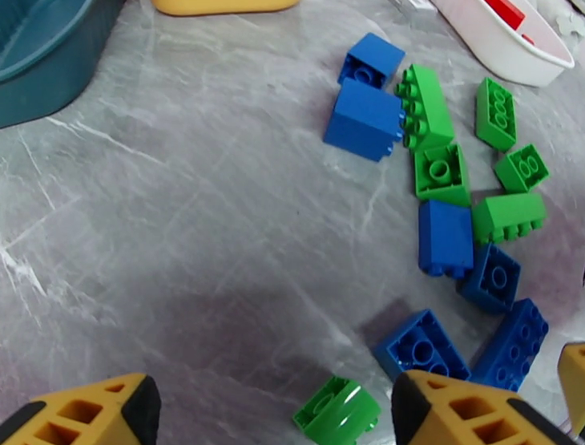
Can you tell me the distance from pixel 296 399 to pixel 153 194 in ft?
0.444

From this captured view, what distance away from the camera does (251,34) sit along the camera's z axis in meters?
0.238

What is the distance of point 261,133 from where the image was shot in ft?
0.667

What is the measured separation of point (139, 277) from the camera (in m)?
0.162

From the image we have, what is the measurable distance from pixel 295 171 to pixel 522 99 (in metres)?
0.276

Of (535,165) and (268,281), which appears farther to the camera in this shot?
(535,165)

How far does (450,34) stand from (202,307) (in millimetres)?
354

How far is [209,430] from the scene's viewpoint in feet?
0.456

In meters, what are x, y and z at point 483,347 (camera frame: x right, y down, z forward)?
(0.121, 0.078, 0.174)

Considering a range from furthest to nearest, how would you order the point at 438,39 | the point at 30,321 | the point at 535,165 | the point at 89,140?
1. the point at 438,39
2. the point at 535,165
3. the point at 89,140
4. the point at 30,321

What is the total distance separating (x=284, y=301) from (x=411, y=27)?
288 millimetres

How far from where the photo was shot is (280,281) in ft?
0.566

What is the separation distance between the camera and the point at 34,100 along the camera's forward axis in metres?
0.162

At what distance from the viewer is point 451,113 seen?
23.8 cm

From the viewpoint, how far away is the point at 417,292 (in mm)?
181

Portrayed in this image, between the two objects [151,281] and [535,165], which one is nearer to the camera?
[151,281]

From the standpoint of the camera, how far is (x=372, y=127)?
0.180 meters

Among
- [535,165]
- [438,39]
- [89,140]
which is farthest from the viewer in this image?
[438,39]

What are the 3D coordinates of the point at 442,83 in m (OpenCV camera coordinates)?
(0.132, -0.120, 0.252)

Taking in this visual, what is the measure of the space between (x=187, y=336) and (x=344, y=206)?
112mm

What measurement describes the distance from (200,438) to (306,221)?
0.426 ft

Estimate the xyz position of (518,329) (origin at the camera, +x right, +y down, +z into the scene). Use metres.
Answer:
(0.138, 0.064, 0.160)

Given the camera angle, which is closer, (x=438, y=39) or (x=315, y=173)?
(x=315, y=173)
